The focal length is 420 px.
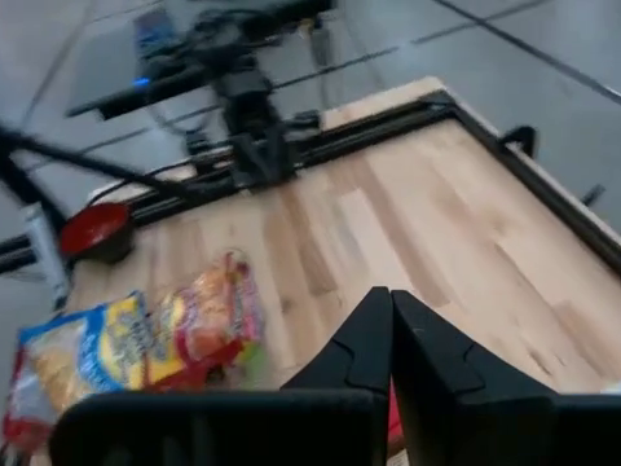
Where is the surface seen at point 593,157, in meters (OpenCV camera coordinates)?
(1.319, -0.354, 1.830)

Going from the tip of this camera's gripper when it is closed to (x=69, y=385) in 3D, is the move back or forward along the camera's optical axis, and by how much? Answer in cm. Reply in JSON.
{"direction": "forward", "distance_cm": 31.1}

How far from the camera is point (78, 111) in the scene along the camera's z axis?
1.091 metres

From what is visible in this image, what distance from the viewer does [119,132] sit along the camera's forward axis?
3.120 m

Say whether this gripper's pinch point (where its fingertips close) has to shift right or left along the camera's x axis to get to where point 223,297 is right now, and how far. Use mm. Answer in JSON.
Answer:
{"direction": "left", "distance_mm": 113}

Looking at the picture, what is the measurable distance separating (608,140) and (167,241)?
2.080 m

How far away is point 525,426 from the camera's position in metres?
0.038

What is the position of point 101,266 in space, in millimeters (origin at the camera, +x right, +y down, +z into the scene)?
(-344, 55, 732)

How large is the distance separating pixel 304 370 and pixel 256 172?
1.627 feet

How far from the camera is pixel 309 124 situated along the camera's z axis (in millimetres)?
575

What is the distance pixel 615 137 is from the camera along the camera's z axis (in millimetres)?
1882

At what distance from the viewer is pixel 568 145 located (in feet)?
6.308

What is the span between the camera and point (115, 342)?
45.3 centimetres

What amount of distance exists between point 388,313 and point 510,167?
647mm

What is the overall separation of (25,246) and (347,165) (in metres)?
0.597

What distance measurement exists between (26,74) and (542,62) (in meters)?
4.473

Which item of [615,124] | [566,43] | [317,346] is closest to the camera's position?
[317,346]

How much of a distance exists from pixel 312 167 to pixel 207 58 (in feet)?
0.961

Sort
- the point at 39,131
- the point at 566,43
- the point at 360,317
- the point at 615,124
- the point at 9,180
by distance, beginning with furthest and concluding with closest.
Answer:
the point at 39,131 > the point at 566,43 > the point at 615,124 > the point at 9,180 > the point at 360,317

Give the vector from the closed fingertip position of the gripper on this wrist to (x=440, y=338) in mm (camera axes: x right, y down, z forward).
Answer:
(2, 0, -34)

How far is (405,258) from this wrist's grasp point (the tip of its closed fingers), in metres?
0.484

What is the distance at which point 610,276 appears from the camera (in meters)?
0.474

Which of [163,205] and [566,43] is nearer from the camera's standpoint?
[163,205]

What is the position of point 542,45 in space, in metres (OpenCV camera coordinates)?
(1.559, -1.257, 2.669)

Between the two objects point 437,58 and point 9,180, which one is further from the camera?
point 437,58

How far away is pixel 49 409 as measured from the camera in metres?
0.416

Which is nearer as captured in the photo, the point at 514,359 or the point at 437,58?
the point at 514,359
